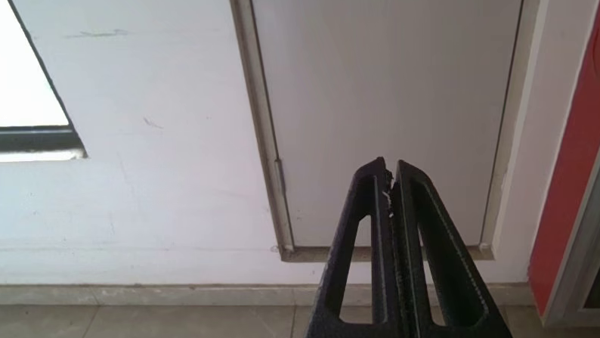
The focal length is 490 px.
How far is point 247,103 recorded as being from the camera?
1.043 metres

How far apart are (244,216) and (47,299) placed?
747 millimetres

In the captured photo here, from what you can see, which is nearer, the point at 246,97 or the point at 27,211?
the point at 246,97

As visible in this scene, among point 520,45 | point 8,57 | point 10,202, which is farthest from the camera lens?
point 10,202

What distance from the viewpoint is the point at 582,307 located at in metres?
1.035

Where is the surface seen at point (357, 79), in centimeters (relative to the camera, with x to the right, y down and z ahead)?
(12.1, -18.4, 100.9)

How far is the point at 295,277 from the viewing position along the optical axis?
1374mm

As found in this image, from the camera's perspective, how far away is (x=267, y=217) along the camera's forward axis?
4.070ft

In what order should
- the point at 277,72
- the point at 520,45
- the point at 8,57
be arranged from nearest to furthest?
1. the point at 520,45
2. the point at 277,72
3. the point at 8,57

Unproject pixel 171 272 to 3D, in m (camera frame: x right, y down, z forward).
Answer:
(-0.363, 0.296, 1.417)

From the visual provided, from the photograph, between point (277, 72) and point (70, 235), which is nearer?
point (277, 72)

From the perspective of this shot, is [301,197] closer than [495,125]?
No

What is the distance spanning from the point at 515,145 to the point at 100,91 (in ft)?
2.920

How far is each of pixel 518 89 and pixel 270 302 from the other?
891mm

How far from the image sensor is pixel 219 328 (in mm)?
1394

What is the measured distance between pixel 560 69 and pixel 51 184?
3.891 ft

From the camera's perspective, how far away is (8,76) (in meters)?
1.171

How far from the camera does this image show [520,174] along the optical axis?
3.464 ft

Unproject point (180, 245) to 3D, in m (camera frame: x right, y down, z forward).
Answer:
(-0.317, 0.206, 1.339)

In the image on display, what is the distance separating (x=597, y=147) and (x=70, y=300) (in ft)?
4.848

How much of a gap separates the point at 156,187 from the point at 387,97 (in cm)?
59.8

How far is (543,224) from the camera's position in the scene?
109.0 cm

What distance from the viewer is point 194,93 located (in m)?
1.043
